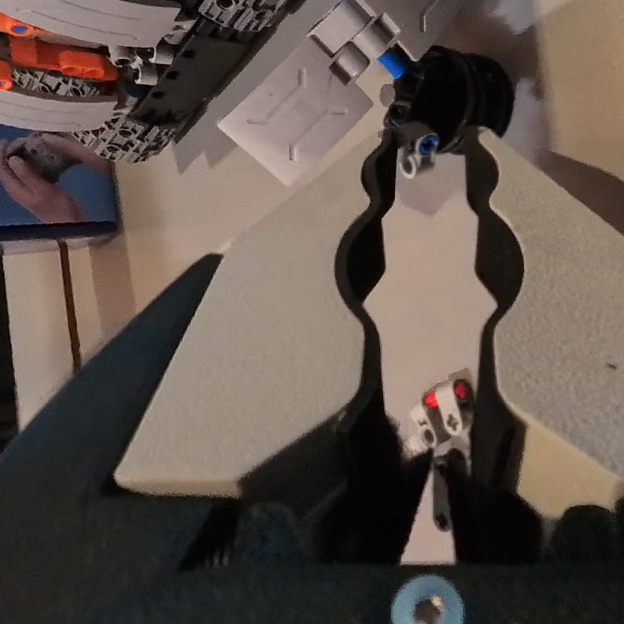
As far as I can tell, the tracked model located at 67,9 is 0.19 m from the camera.
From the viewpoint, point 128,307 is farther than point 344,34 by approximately 0.26 m.
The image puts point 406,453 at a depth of 0.21 m.
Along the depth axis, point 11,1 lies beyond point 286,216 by 0.09 m.
